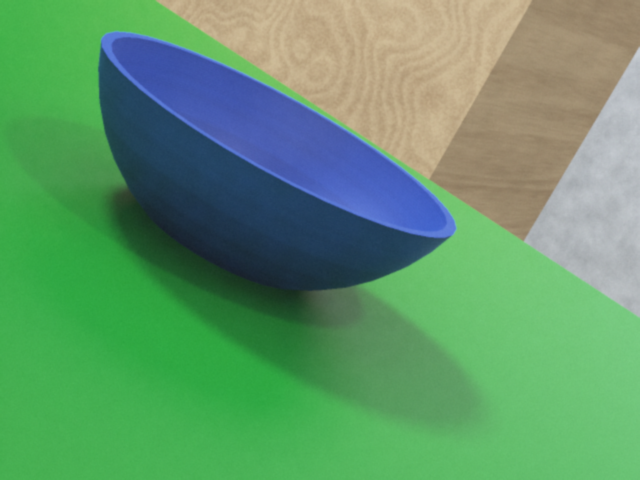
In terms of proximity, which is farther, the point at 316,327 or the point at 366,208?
the point at 366,208

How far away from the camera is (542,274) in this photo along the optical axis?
68.8 cm

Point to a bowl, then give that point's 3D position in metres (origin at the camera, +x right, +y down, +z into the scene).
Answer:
(246, 196), at (-0.018, -0.011, 0.444)

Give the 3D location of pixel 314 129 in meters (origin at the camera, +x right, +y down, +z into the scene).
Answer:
(-0.002, -0.034, 0.542)

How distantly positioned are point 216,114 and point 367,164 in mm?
48

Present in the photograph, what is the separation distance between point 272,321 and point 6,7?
0.227 meters

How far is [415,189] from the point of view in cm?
52.3

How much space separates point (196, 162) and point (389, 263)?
2.40 inches

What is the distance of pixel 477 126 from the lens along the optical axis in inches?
63.14

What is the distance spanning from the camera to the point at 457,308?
1.869 feet

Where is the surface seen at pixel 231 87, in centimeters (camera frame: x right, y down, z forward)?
(-2.7, -4.6, 53.8)

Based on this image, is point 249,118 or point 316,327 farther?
point 249,118

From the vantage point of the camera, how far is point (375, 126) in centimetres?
160.0

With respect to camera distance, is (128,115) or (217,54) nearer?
(128,115)

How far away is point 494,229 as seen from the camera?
72.1cm

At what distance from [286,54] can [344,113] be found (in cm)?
8.1

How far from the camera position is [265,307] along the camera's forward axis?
465 mm

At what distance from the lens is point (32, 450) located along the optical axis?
0.316 metres
